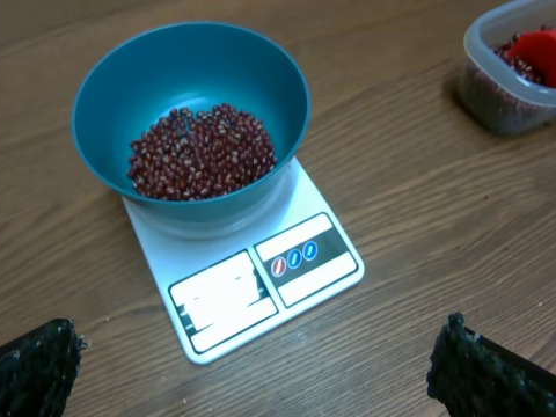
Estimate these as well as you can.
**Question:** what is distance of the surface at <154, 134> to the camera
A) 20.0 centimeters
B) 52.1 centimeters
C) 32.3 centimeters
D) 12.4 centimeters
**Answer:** C) 32.3 centimeters

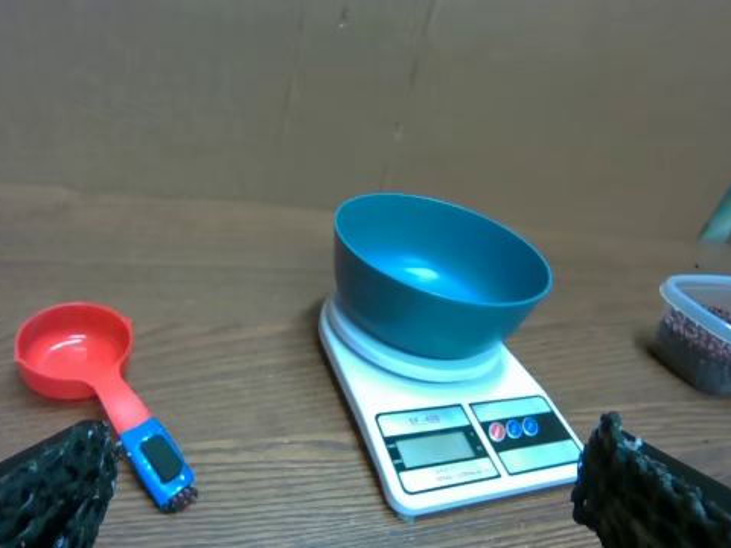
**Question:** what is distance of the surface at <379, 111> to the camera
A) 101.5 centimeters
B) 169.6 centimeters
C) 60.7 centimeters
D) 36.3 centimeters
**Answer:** C) 60.7 centimeters

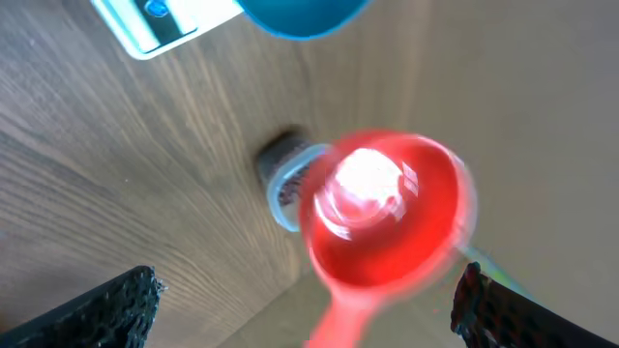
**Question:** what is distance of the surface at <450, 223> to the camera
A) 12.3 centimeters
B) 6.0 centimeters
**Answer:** A) 12.3 centimeters

